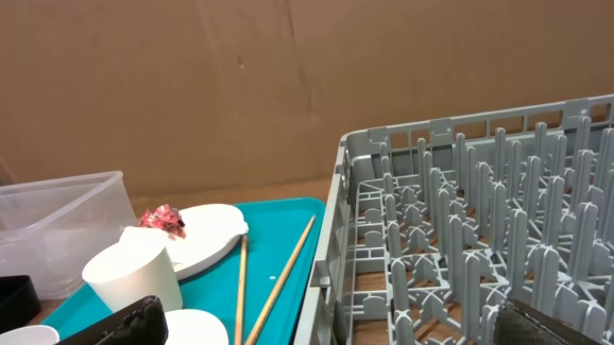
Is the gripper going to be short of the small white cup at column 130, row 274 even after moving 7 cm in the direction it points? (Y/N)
Y
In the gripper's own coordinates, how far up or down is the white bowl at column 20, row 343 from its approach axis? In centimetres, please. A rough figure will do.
Down: 20 cm
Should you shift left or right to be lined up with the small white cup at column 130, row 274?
Left
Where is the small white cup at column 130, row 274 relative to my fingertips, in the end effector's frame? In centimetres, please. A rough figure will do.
Left: 18 cm, down: 13 cm, forward: 18 cm
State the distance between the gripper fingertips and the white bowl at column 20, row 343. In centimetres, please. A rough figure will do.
39 cm
